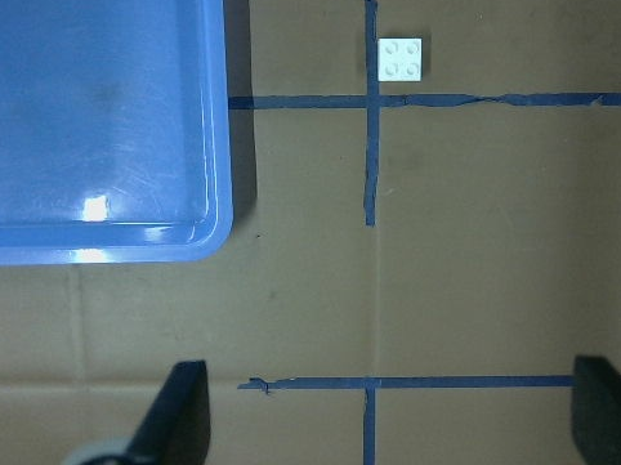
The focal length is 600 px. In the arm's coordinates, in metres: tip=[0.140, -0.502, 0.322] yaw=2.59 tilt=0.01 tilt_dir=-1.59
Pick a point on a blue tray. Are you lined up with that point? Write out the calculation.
Blue tray: at (77, 103)
Going straight down, the gripper lands at: (361, 193)
Gap right in the picture ~ -0.225 m
Gap up in the picture ~ 0.075 m
Picture right, in the arm's axes = (cos(yaw), sin(yaw)) = (cos(2.59), sin(2.59)) = (-0.852, 0.524)
Picture up, in the arm's axes = (-sin(yaw), cos(yaw)) = (-0.524, -0.852)
Move = gap right * picture right + gap up * picture up = -0.225 * (-0.852, 0.524) + 0.075 * (-0.524, -0.852) = (0.152, -0.182) m
New position = tip + move = (0.140, -0.502) + (0.152, -0.182) = (0.292, -0.684) m
Distance to move = sqrt(0.152**2 + (-0.182)**2) = 0.237 m
Lined up (within 0.02 m)? 0.237 >= 0.02, so no
